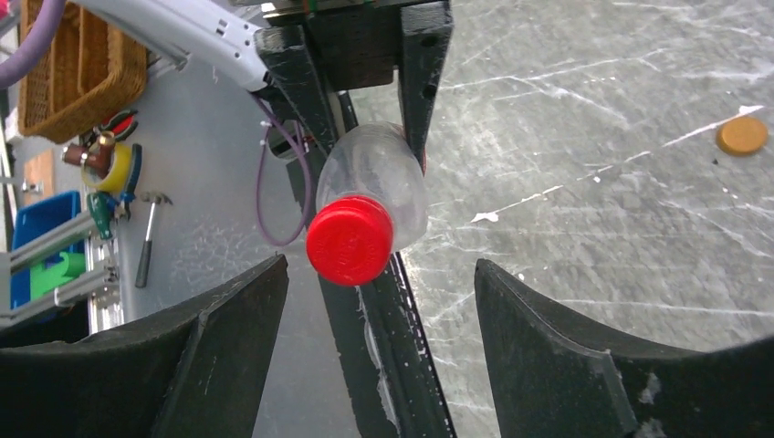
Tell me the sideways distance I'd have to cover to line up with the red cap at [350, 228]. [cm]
Left 1.0 cm.

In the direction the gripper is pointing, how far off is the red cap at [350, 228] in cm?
0.7 cm.

